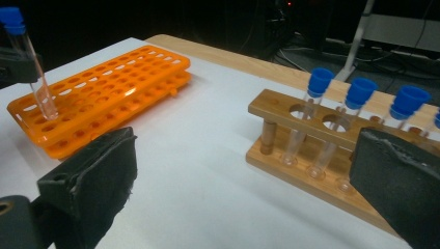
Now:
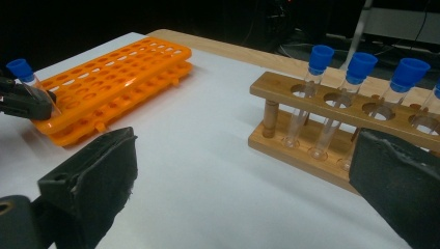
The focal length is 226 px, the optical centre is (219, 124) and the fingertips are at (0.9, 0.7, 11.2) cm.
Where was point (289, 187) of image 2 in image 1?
[286, 206]
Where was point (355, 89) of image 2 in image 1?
[354, 113]
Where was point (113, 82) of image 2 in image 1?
[111, 92]
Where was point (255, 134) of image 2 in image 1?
[253, 150]
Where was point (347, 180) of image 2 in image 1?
[343, 200]
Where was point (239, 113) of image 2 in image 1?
[237, 126]
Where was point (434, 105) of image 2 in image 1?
[434, 133]
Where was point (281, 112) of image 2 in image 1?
[280, 127]
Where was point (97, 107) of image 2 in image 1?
[94, 118]
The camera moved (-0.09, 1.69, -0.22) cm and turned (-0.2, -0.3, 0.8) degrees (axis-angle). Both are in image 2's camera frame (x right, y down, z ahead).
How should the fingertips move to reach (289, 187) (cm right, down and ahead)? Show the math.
In image 1: (286, 206)
Lens distortion: small
Without the rotation = (286, 206) rotated by (0.2, 0.3, -0.8) degrees = (288, 204)
Parallax in y = 204 - 187 = 17 px
Pixels from centre = 204 - 124 = 80 px
Depth = (focal length · move down - pixels from centre · move ahead) / parallax = (226 · 1.69 - 80 · (-0.22)) / 17 = (381.94 - (-17.6)) / 17 = 399.54 / 17 = 23.5 cm
Right of the camera = (x - centre x) · depth / focal length = (289 - 219) · 23.5 / 226 = 7.3 cm
Down from the camera = (y - centre y) · depth / focal length = (187 - 124) · 23.5 / 226 = 6.6 cm
Offset = (right, down, depth) - fingertips = (7.3, 6.6, 23.5) - (0.9, 0.7, 11.2) = (6.4, 5.9, 12.3) cm
Between the fingers? no
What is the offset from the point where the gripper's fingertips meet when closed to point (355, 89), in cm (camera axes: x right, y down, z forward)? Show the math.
In image 1: (354, 113)
Lens distortion: small
Without the rotation = (354, 113) rotated by (0.2, 0.3, -0.8) degrees = (355, 110)
Parallax in y = 110 - 89 = 21 px
Pixels from centre = 110 - 124 = -14 px
Depth = (focal length · move down - pixels from centre · move ahead) / parallax = (226 · 1.69 - (-14) · (-0.22)) / 21 = (381.94 - 3.08) / 21 = 378.86 / 21 = 18.0 cm
Right of the camera = (x - centre x) · depth / focal length = (355 - 219) · 18.0 / 226 = 10.8 cm
Down from the camera = (y - centre y) · depth / focal length = (89 - 124) · 18.0 / 226 = -2.8 cm
Offset = (right, down, depth) - fingertips = (10.8, -2.8, 18.0) - (0.9, 0.7, 11.2) = (9.9, -3.5, 6.8) cm
Between the fingers? no
